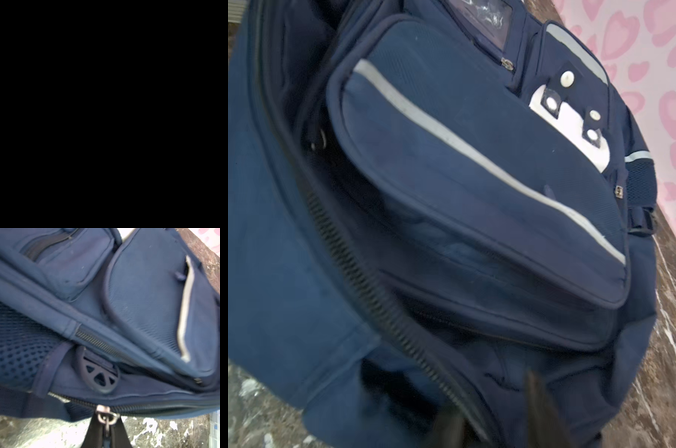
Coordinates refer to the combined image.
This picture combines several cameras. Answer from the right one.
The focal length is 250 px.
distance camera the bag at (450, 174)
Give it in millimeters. Roughly 143 millimeters from the viewpoint.
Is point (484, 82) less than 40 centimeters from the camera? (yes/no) yes
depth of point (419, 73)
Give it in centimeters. Depth: 15.9 centimeters.
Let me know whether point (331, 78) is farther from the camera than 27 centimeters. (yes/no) no
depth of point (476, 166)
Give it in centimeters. It's roughly 15.2 centimeters from the lens.
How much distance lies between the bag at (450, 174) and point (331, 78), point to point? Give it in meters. Close to 0.072 meters.
